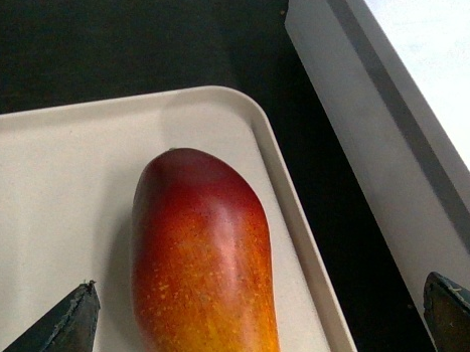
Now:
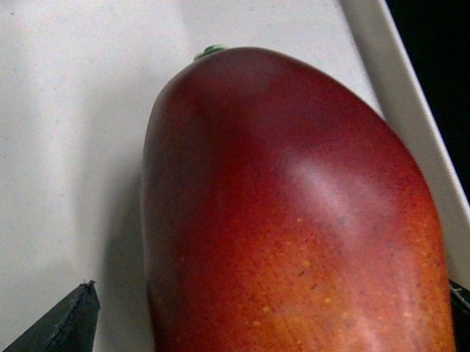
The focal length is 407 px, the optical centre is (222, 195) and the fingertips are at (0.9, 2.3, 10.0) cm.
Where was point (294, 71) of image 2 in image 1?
[205, 157]
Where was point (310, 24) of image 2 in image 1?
[234, 140]
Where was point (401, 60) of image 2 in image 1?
[278, 157]
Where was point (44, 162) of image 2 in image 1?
[80, 208]
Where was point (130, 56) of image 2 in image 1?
[131, 153]
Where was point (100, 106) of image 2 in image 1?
[113, 178]
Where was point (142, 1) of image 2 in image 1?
[140, 126]
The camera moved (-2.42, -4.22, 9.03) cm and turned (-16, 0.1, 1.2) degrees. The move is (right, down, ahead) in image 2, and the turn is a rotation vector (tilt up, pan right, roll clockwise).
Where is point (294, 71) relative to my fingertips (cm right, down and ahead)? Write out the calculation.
Match in image 1: (205, 157)
Lens distortion: small
Without the rotation = (205, 157) rotated by (16, -0.1, -1.2) degrees = (201, 36)
Shift in x = 201 - 294 = -93 px
Pixels from centre = 201 - 222 = -21 px
Depth = (focal length · move right - pixels from centre · move ahead) / shift = (407 · (-2.42) - (-21) · 9.03) / (-93) = (-984.94 - (-189.63)) / (-93) = -795.31 / (-93) = 8.6 cm
Right of the camera = (x - centre x) · depth / focal length = (294 - 222) · 8.6 / 407 = 1.5 cm
Down from the camera = (y - centre y) · depth / focal length = (71 - 195) · 8.6 / 407 = -2.6 cm
From the fingertips = (right, down, depth) - fingertips = (1.5, -2.6, 8.6) - (0.9, 2.3, 10.0) = (0.6, -4.9, -1.4) cm
Between the fingers? no
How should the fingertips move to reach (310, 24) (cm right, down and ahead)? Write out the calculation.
Match in image 1: (234, 140)
Lens distortion: small
Without the rotation = (234, 140) rotated by (16, -0.1, -1.2) degrees = (232, 16)
Shift in x = 232 - 310 = -78 px
Pixels from centre = 232 - 222 = 10 px
Depth = (focal length · move right - pixels from centre · move ahead) / shift = (407 · (-2.42) - 10 · 9.03) / (-78) = (-984.94 - 90.3) / (-78) = -1075.24 / (-78) = 13.8 cm
Right of the camera = (x - centre x) · depth / focal length = (310 - 222) · 13.8 / 407 = 3.0 cm
Down from the camera = (y - centre y) · depth / focal length = (24 - 195) · 13.8 / 407 = -5.8 cm
From the fingertips = (right, down, depth) - fingertips = (3.0, -5.8, 13.8) - (0.9, 2.3, 10.0) = (2.1, -8.1, 3.8) cm
Between the fingers? no
